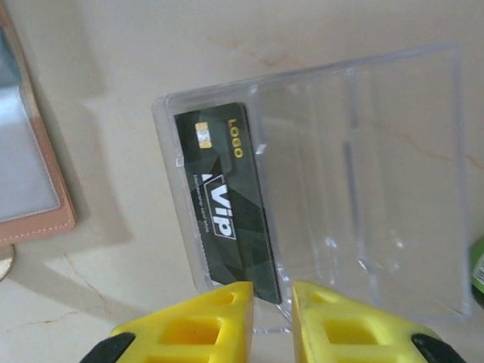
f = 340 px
the card holder @ [35, 204] lateral position vs fingertips	Left by 4.8 in
required vertical fingertip shift to the dark card printed VIP @ [214, 133], wrist frame	Up by 1.1 in
the dark card printed VIP @ [214, 133] left/right from fingers	Left by 1.0 in
